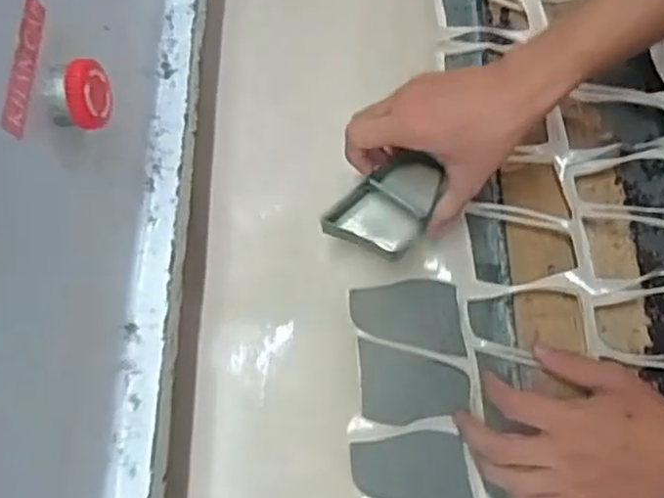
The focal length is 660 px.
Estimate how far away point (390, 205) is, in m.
0.502
